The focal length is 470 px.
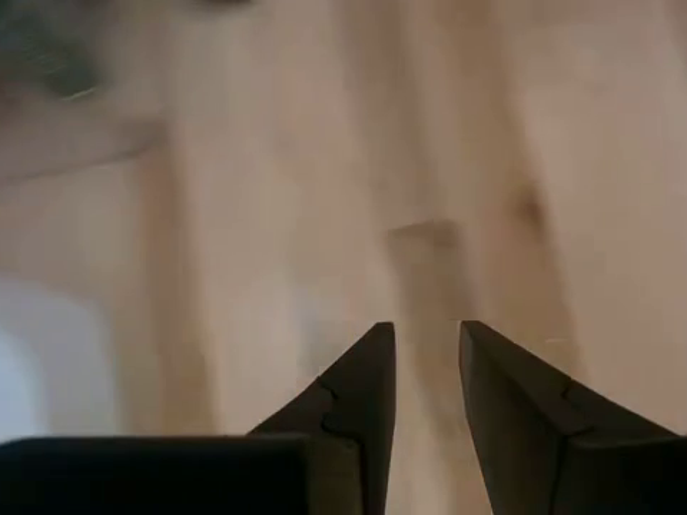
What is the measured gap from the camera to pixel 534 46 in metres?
0.232

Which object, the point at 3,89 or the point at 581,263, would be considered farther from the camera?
the point at 3,89

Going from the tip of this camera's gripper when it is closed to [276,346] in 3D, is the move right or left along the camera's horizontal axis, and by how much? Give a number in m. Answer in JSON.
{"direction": "left", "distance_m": 0.053}

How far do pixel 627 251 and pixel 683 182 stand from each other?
1.81 inches

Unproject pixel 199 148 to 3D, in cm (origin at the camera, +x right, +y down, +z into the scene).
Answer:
(-7.3, -5.6, 24.7)

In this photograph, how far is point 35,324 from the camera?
244 mm

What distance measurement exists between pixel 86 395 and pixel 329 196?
152 millimetres

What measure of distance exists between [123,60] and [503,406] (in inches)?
10.46

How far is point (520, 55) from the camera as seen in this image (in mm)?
233

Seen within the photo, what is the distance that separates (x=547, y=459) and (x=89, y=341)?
23.5 cm

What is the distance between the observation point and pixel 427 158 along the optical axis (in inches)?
9.11

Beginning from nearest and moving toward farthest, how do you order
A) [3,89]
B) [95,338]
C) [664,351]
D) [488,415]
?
[488,415]
[664,351]
[95,338]
[3,89]

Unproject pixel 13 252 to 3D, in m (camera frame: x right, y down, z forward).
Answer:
(-0.166, -0.002, 0.250)

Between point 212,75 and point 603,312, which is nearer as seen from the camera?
point 603,312

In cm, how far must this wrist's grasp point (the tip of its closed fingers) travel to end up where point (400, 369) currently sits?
11.7

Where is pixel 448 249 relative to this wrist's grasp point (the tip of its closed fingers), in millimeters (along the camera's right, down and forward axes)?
(31, -24, 116)

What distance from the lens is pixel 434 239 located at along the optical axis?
0.226m

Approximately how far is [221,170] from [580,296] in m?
0.189

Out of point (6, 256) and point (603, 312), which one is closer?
point (603, 312)

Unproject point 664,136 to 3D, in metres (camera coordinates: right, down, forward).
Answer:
(0.162, -0.061, 0.218)

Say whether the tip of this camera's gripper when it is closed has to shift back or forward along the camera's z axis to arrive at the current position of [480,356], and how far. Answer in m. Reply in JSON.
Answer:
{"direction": "back", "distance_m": 0.023}

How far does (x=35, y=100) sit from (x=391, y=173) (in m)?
0.192

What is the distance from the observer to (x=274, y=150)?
9.51 inches

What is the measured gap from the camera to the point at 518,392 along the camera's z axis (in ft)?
0.222

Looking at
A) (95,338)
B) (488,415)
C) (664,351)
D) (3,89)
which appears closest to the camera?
(488,415)

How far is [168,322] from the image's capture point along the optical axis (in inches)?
9.30

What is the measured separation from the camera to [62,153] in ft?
0.836
